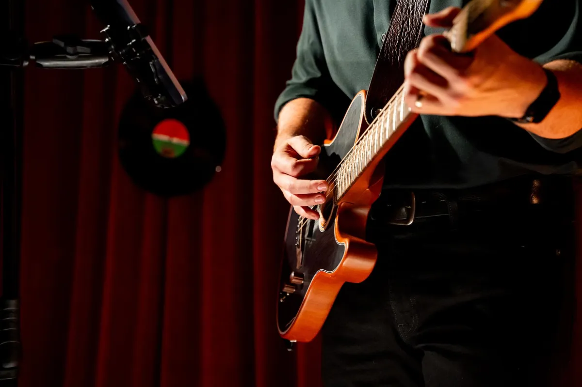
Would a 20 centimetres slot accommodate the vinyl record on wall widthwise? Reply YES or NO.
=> NO
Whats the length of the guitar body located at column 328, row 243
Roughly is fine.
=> 41 centimetres
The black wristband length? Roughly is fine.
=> 6 centimetres
